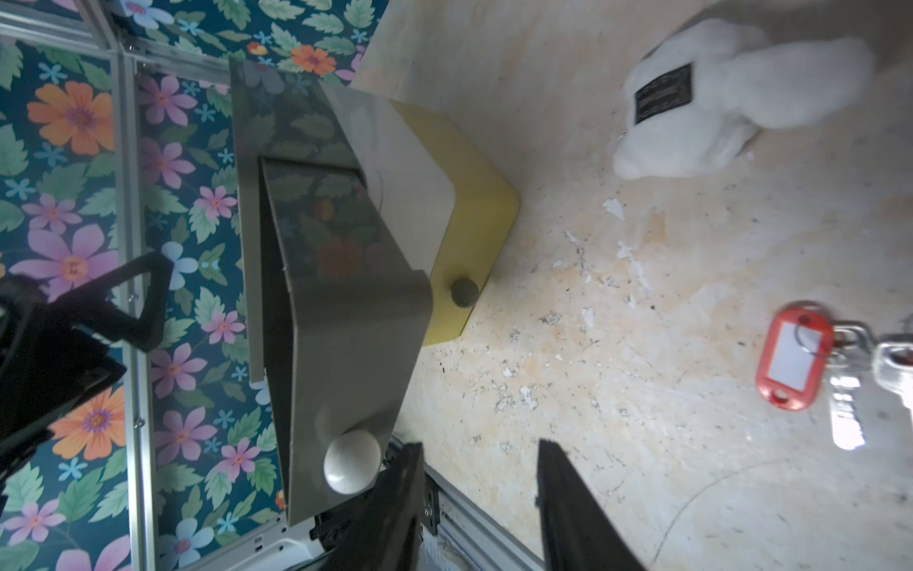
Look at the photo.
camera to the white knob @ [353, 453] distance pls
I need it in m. About 0.166 metres from the camera.
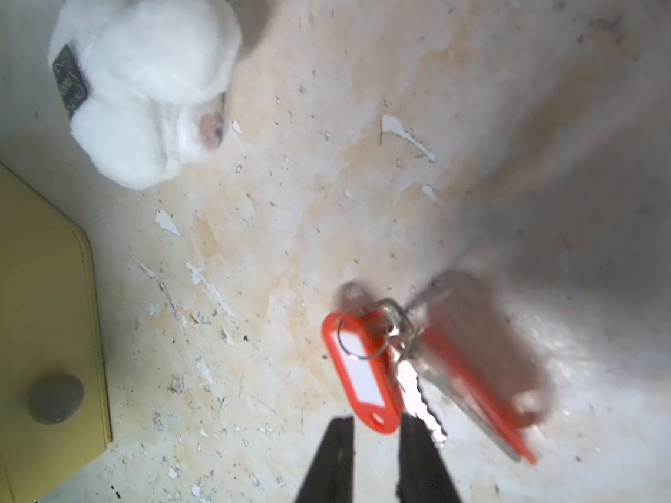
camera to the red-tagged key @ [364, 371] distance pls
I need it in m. About 0.141 metres from the camera.
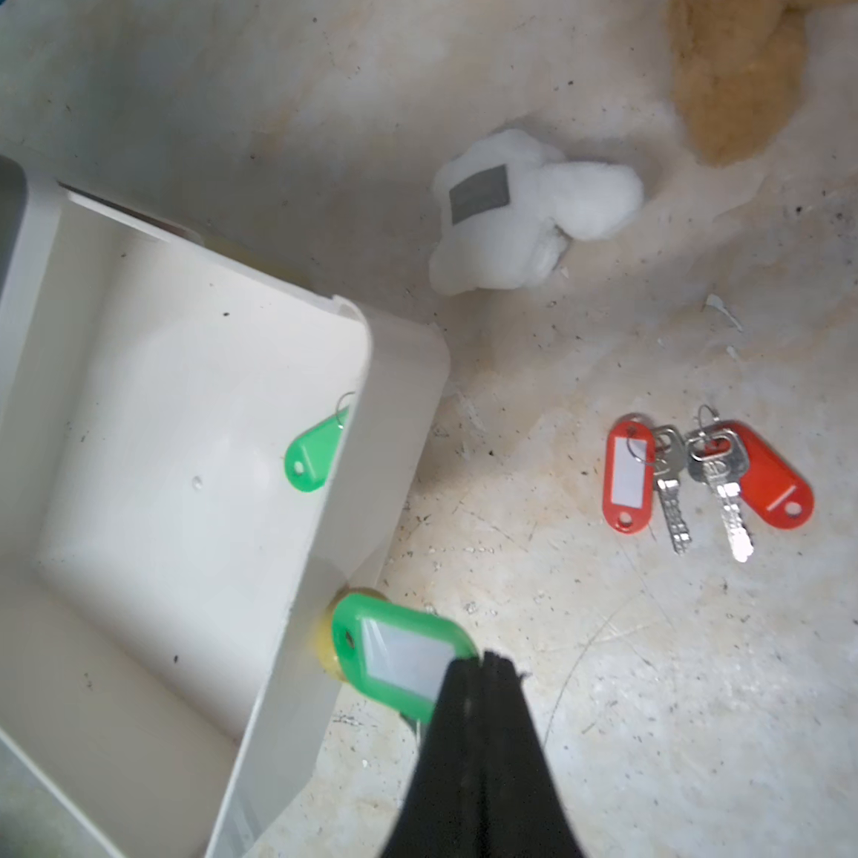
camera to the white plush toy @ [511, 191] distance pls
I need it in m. About 0.218 metres from the camera.
